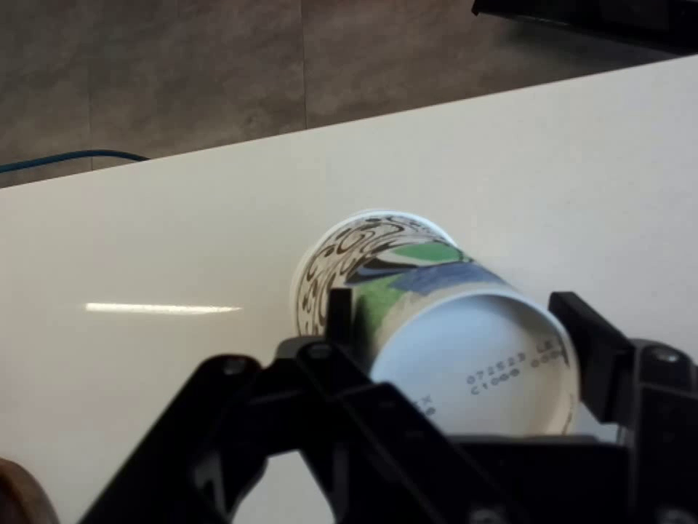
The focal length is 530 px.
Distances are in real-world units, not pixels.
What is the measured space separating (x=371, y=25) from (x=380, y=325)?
1304 mm

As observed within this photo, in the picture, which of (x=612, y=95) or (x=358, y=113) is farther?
(x=358, y=113)

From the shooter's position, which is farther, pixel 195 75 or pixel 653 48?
pixel 195 75

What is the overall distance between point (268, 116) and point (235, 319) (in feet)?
3.993

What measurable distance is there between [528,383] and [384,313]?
1.93 inches

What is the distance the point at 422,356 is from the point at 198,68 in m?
1.666

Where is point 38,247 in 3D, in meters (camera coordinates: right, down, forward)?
(-0.285, -0.013, 0.493)

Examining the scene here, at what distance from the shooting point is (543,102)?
25.9cm

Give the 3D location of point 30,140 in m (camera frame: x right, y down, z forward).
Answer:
(-1.251, -0.477, 2.111)

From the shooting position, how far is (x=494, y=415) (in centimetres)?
16.2

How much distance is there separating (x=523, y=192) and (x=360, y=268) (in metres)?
0.112

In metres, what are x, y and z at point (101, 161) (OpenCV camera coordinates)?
(-0.869, -0.354, 1.881)

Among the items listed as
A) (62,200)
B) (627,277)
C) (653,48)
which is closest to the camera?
(627,277)

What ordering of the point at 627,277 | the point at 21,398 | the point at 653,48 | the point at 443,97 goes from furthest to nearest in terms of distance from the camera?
the point at 443,97 > the point at 653,48 > the point at 21,398 > the point at 627,277

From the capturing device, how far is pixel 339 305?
0.150 meters

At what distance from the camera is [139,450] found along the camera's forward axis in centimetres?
9.2

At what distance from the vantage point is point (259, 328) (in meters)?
0.355

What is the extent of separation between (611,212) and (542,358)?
116 mm

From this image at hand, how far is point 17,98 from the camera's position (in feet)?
7.096

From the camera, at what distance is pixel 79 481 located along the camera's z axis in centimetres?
46.2

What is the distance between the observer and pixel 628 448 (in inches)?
3.70

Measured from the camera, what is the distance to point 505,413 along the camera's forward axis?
6.39 inches
